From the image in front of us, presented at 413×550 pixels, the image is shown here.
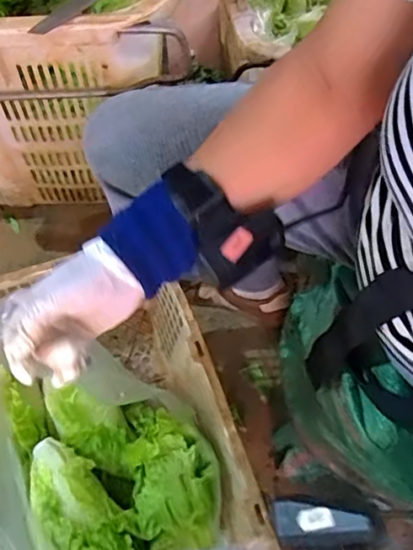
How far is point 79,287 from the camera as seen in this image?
0.395 meters

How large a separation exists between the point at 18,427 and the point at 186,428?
19.6cm

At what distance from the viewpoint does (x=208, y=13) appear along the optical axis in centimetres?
126.5

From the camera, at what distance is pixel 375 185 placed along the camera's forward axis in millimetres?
454

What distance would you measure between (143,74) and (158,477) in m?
0.417

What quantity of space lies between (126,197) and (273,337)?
1.361ft

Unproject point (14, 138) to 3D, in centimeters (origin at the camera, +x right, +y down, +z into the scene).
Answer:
(-23.4, -16.6, 61.6)

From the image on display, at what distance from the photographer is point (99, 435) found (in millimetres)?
630

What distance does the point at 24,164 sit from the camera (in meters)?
0.671

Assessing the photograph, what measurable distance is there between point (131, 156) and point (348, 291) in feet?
0.902

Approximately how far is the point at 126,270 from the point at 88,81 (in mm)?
246

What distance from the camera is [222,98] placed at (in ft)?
1.683

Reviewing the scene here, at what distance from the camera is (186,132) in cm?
50.2

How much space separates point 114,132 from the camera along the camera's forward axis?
1.659ft

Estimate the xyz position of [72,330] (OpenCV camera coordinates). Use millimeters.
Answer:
(-108, 43, 428)

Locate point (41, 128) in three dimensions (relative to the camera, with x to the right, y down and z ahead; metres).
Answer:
(-0.196, -0.174, 0.603)

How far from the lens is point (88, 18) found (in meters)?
0.451
